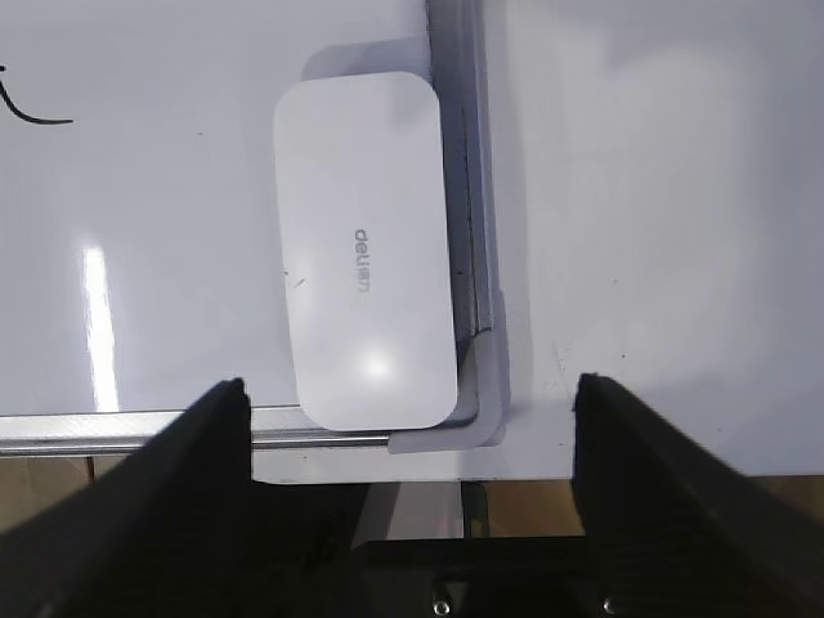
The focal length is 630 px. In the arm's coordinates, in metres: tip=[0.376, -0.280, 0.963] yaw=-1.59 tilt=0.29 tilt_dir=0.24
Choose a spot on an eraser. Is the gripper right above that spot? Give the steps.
Eraser: at (363, 303)
Going straight down, the gripper lands at: (425, 314)
Error right in the picture ≈ -0.022 m
Error up in the picture ≈ 0.004 m
Picture right, in the arm's axes = (cos(yaw), sin(yaw)) = (cos(-1.59), sin(-1.59)) = (-0.019, -1.000)
Picture up, in the arm's axes = (-sin(yaw), cos(yaw)) = (1.000, -0.019)
Move = error right × picture right + error up × picture up = -0.022 × (-0.019, -1.000) + 0.004 × (1.000, -0.019) = (0.004, 0.022) m
New position = tip + move = (0.376, -0.280) + (0.004, 0.022) = (0.380, -0.258) m
Length of the move = √(0.004² + 0.022²) = 0.022 m
Lined up (within 0.02 m)? 0.022 ≥ 0.02, so no
